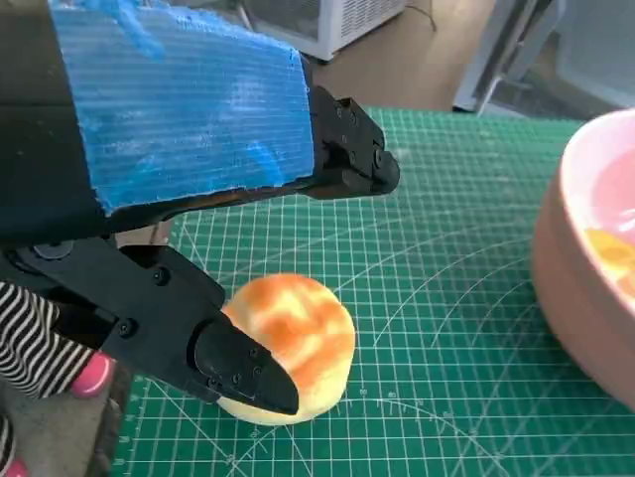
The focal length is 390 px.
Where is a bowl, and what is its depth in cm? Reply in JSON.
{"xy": [585, 269], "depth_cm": 16.9}
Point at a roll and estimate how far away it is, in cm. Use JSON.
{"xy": [289, 343], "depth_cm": 16.6}
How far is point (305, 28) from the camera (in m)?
1.42
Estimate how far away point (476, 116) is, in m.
0.38
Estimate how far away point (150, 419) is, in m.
0.20
